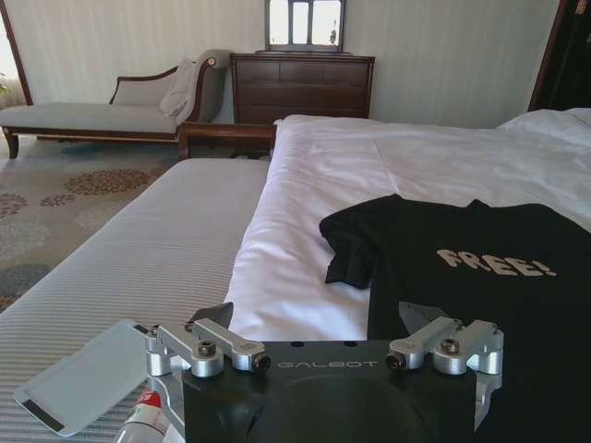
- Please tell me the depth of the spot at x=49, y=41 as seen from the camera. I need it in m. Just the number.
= 3.38
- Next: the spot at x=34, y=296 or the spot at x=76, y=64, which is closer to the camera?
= spot at x=34, y=296
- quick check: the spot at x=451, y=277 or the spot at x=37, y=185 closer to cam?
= spot at x=451, y=277
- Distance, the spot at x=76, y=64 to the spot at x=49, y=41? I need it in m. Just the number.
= 0.28
